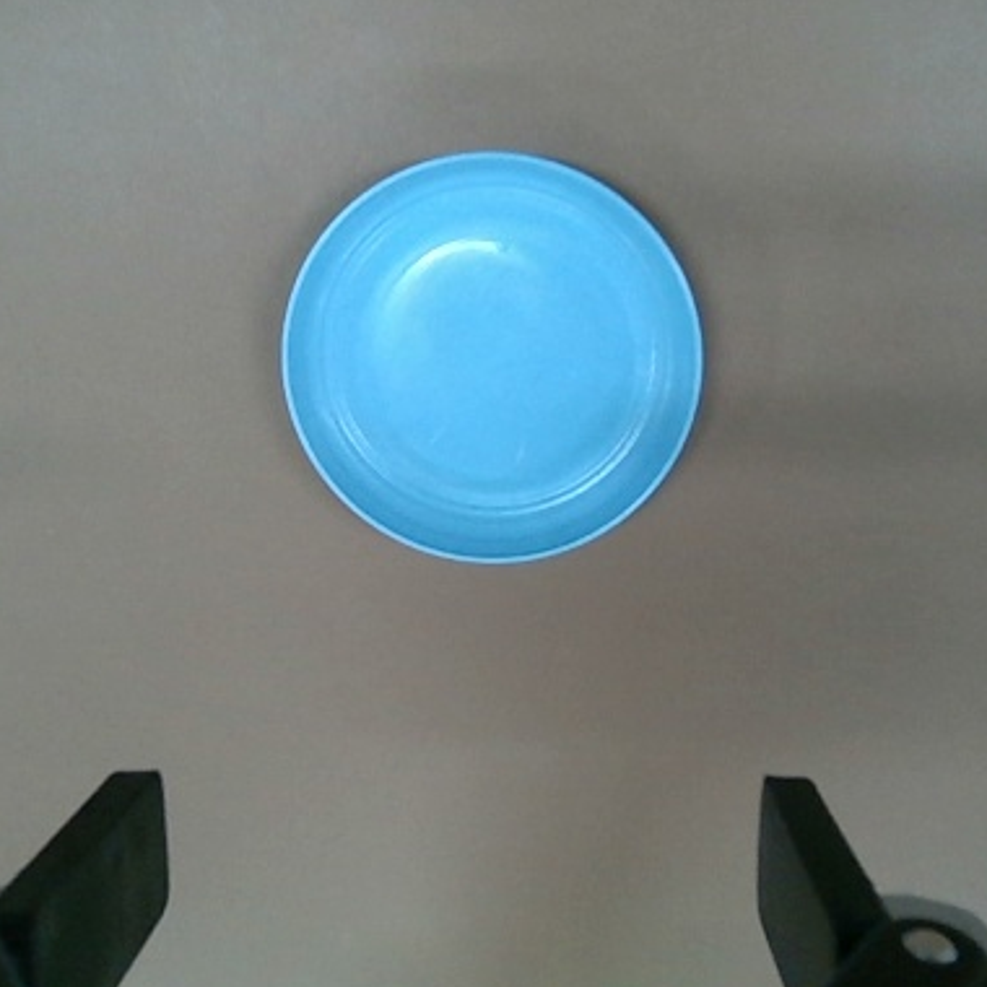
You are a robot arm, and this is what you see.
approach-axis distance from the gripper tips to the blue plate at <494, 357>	34.3 cm
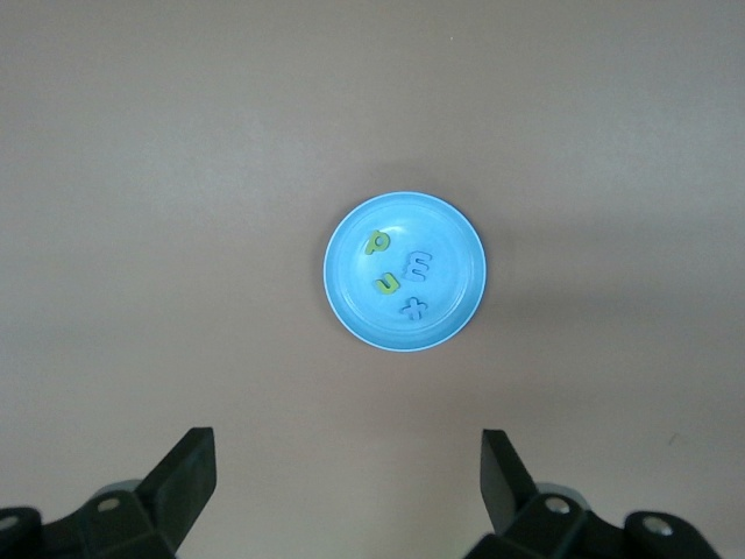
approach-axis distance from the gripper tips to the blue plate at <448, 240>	41.1 cm
